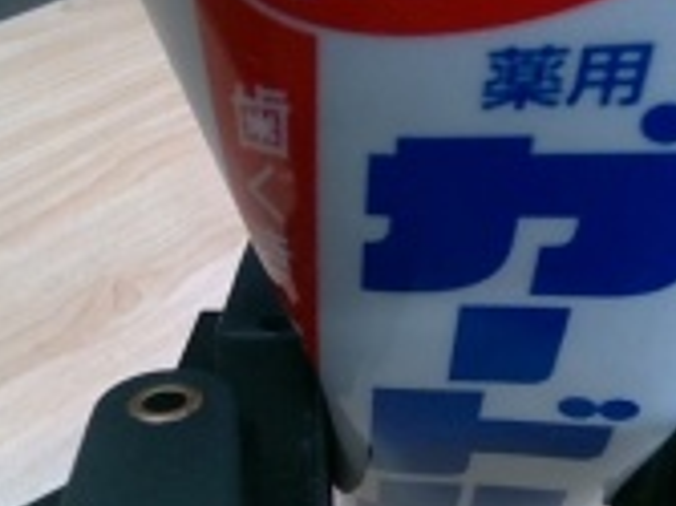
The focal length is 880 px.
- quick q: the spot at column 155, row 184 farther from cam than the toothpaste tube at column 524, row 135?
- yes
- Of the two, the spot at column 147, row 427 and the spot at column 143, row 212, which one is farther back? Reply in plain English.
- It would be the spot at column 143, row 212.
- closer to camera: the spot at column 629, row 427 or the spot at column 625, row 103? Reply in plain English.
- I'd say the spot at column 625, row 103.
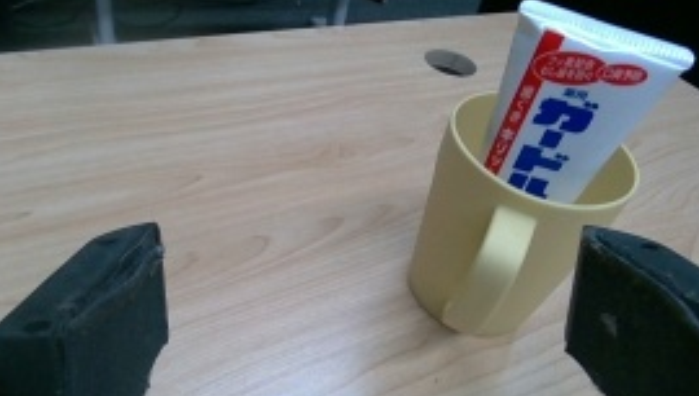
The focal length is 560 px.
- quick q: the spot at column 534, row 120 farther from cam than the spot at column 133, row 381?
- yes
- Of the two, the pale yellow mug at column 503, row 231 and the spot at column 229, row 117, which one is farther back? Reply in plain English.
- It would be the spot at column 229, row 117.
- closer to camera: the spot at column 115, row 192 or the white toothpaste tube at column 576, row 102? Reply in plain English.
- I'd say the white toothpaste tube at column 576, row 102.
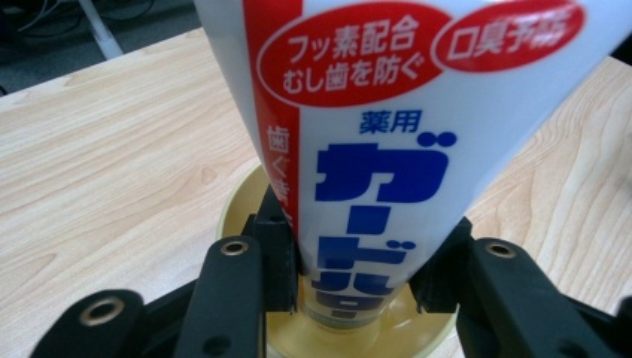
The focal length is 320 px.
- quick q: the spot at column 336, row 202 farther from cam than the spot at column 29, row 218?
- no
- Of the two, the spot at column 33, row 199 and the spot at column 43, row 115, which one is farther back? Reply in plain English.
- It would be the spot at column 43, row 115.
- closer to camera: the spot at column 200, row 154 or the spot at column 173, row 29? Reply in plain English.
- I'd say the spot at column 200, row 154.
